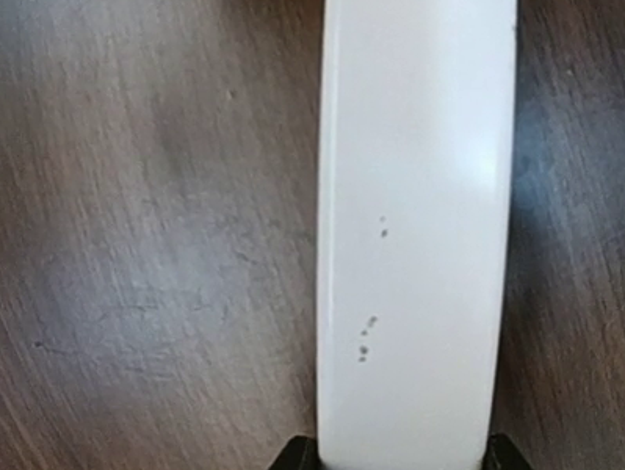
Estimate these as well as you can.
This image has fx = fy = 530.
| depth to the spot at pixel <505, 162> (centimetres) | 7.3 |
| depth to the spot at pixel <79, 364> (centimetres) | 12.2 |
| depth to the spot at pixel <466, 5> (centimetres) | 6.8 |
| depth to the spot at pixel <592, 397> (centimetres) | 10.2 |
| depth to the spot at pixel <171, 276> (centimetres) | 11.2 |
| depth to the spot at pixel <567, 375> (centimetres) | 10.2 |
